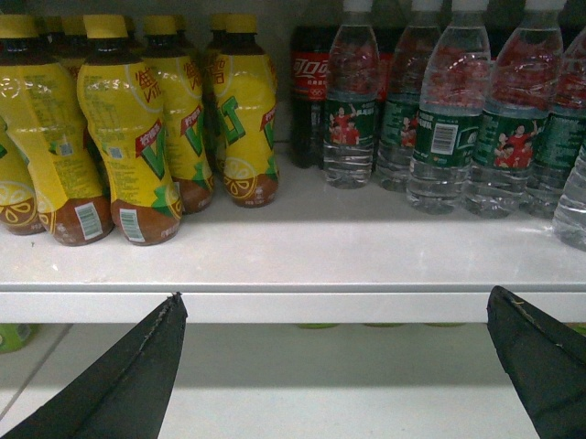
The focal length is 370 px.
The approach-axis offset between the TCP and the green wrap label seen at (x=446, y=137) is 0.302 m.
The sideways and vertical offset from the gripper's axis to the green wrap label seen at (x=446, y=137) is 0.142 m right and 0.042 m down.
